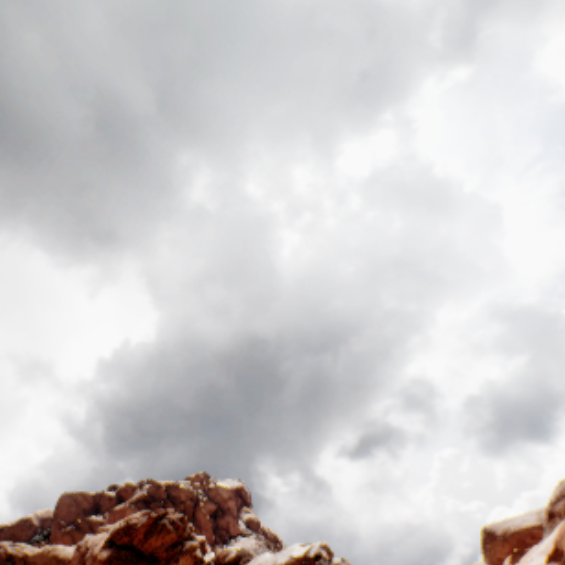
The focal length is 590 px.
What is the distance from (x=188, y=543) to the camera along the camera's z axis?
2117 inches

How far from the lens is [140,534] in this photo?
5515 cm

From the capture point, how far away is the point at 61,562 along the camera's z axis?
64.3m

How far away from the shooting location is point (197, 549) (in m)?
53.4

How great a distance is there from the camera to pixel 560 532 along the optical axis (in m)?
9.60

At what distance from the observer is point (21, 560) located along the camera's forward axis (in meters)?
65.9

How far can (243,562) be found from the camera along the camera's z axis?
52197 millimetres

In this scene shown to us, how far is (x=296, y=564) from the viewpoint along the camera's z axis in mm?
44793
